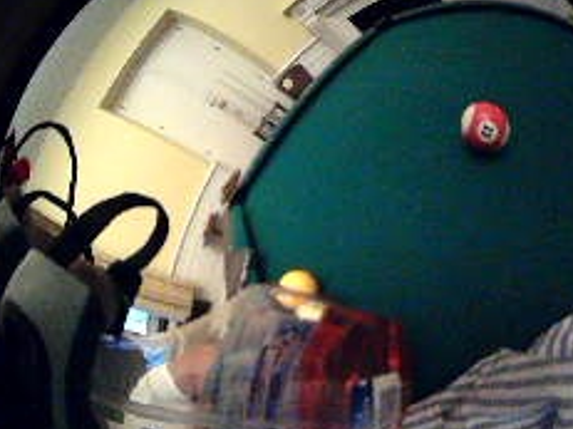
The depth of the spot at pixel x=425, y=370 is 11.5 centimetres.
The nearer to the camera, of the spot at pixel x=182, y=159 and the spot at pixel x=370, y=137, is the spot at pixel x=370, y=137.
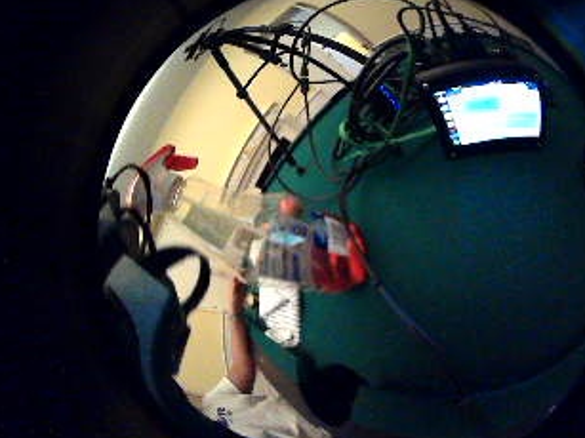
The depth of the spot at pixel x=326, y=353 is 18.6 centimetres.
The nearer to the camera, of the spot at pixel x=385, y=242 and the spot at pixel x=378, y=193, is the spot at pixel x=385, y=242.
